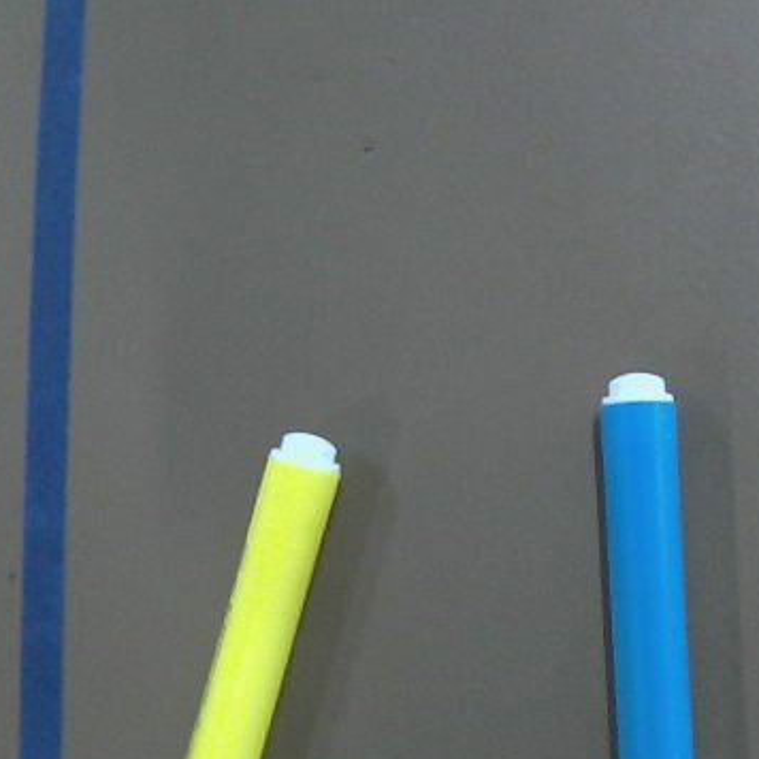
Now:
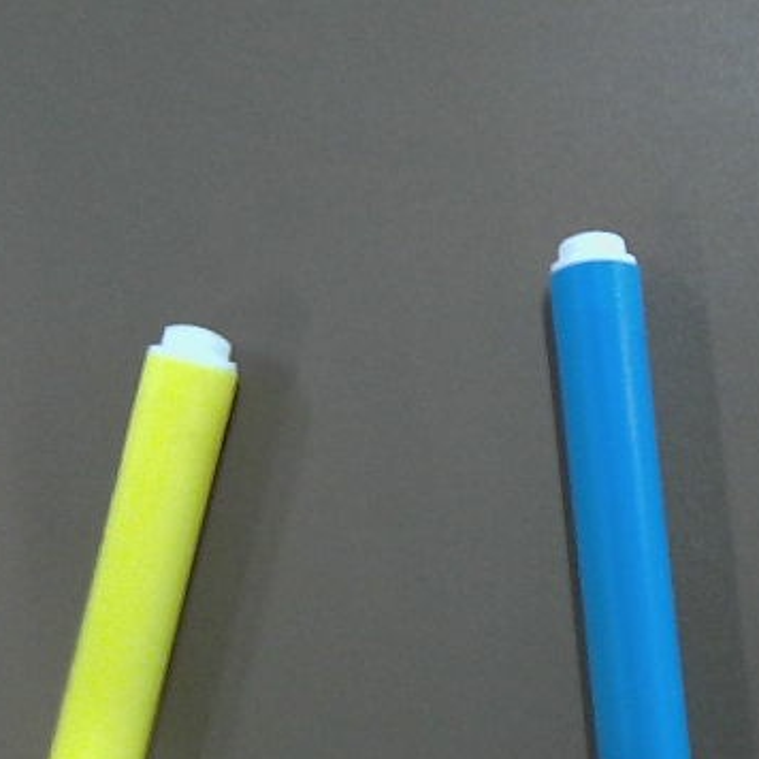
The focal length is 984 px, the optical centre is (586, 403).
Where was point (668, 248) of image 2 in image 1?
[700, 382]
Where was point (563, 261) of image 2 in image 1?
[613, 397]
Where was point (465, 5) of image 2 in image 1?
[540, 166]
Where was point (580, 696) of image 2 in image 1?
[610, 750]
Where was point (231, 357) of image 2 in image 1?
[335, 459]
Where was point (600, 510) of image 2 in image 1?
[633, 609]
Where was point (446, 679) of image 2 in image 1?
[501, 729]
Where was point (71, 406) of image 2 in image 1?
[203, 488]
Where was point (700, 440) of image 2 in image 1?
[719, 545]
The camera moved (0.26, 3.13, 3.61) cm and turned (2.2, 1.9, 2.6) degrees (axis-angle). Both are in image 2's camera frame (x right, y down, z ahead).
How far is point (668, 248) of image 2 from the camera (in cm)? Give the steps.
Match in image 1: (700, 382)
Lens distortion: small
Without the rotation = (700, 382) rotated by (-2.2, -1.9, -2.6) degrees = (667, 415)
Shift in y = 415 - 248 = 167 px
Pixels from centre = 415 - 403 = 12 px
Depth = (focal length * move down - pixels from centre * move ahead) / shift = (984 * 3.13 - 12 * 3.61) / 167 = (3079.92 - 43.32) / 167 = 3036.6 / 167 = 18.2 cm
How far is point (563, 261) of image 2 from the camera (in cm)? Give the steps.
Match in image 1: (613, 397)
Lens distortion: small
Without the rotation = (613, 397) rotated by (-2.2, -1.9, -2.6) degrees = (581, 434)
Shift in y = 434 - 261 = 173 px
Pixels from centre = 434 - 403 = 31 px
Depth = (focal length * move down - pixels from centre * move ahead) / shift = (984 * 3.13 - 31 * 3.61) / 173 = (3079.92 - 111.91) / 173 = 2968.01 / 173 = 17.2 cm
